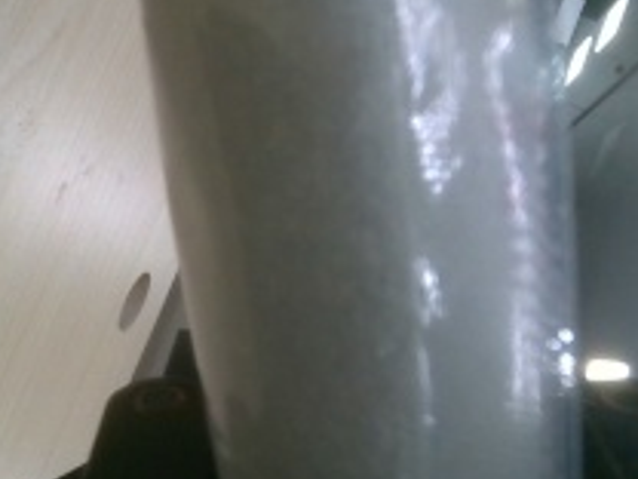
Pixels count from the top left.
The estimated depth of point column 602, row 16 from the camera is 372.0 cm.
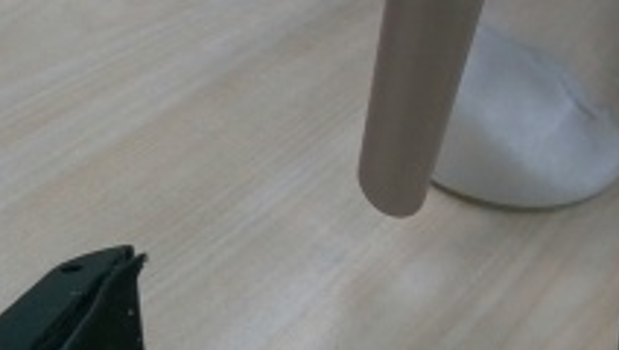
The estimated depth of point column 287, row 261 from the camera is 16.4 cm.
